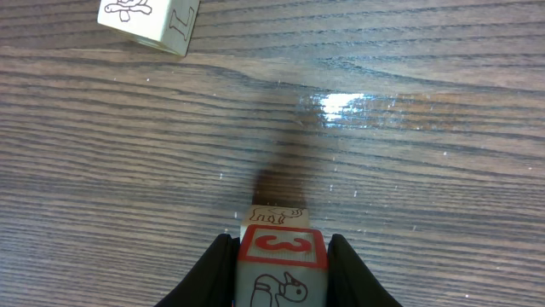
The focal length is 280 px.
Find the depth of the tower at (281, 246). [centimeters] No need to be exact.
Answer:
9 centimeters
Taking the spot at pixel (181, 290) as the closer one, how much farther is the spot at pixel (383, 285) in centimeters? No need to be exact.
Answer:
9 centimeters
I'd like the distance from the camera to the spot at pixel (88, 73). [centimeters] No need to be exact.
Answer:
15 centimeters
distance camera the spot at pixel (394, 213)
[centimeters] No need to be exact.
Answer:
14 centimeters
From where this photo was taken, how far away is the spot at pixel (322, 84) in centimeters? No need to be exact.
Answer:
14 centimeters
